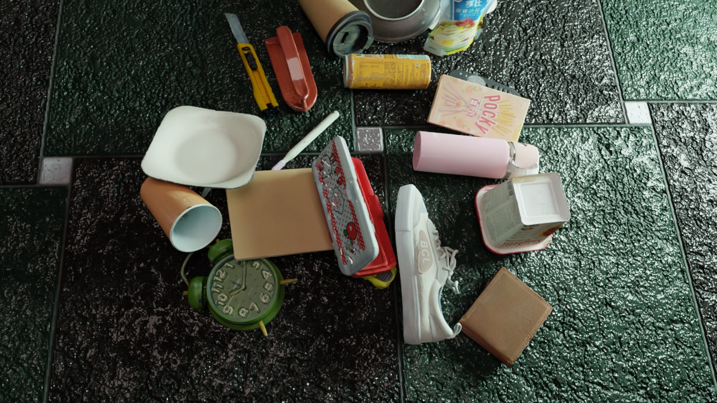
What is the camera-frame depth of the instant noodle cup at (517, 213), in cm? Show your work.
Opposite edges: (479, 224), (567, 204)
Physical size parallel to the image plane ≈ 14.0 cm
Size in pixels = sqrt((567 - 479)^2 + (224 - 204)^2) = 90 px
Focal length ≈ 510 px
Distance = focal length * physical size / size in pixels = 510 * 14.0 / 90 = 79.3 cm
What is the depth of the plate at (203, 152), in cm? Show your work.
Opposite edges: (146, 150), (261, 150)
Physical size parallel to the image plane ≈ 17.6 cm
Size in pixels = 261 - 146 = 115 px
Distance = focal length * physical size / size in pixels = 510 * 17.6 / 115 = 78.1 cm
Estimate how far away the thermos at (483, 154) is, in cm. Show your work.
Opposite edges: (412, 150), (539, 162)
Physical size parallel to the image plane ≈ 20.7 cm
Size in pixels = sqrt((539 - 412)^2 + (162 - 150)^2) = 128 px
Distance = focal length * physical size / size in pixels = 510 * 20.7 / 128 = 82.5 cm
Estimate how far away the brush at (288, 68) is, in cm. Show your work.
Opposite edges: (278, 26), (305, 111)
Physical size parallel to the image plane ≈ 14.8 cm
Size in pixels = sqrt((305 - 278)^2 + (111 - 26)^2) = 89 px
Distance = focal length * physical size / size in pixels = 510 * 14.8 / 89 = 84.8 cm
